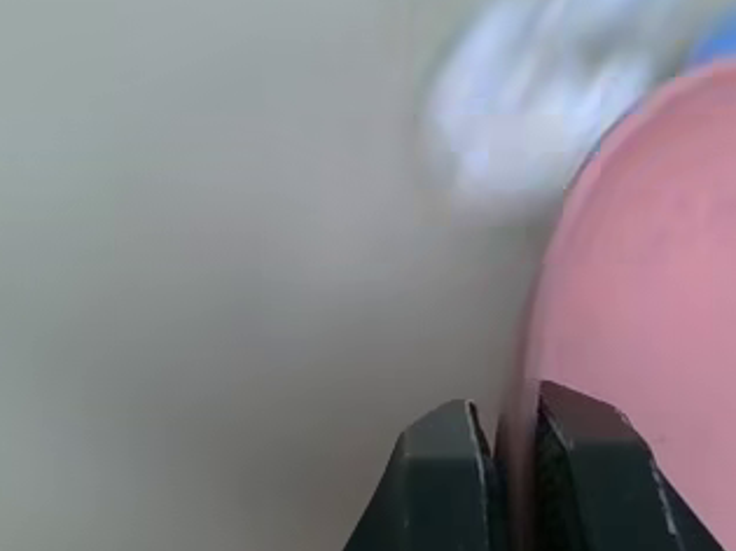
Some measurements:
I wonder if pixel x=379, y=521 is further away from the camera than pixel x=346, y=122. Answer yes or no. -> no
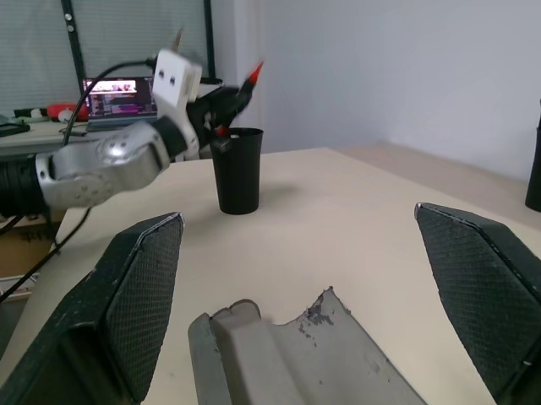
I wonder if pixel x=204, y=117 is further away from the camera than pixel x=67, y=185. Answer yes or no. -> yes
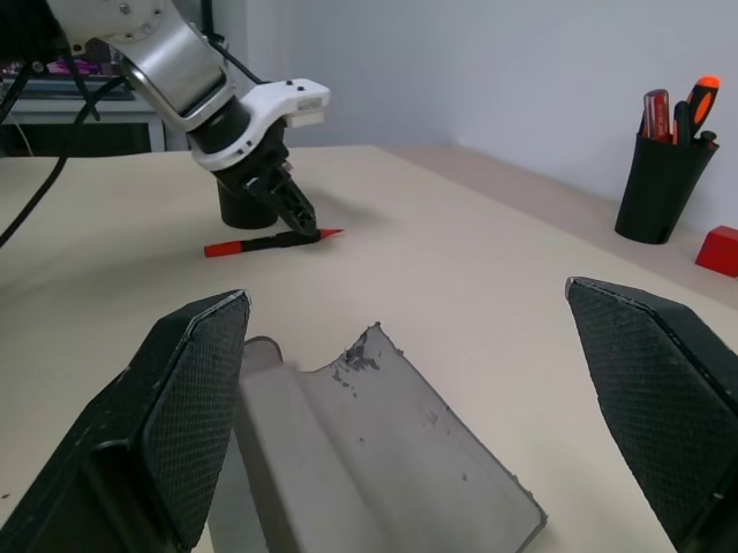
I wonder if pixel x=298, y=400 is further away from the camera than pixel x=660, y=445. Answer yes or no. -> yes
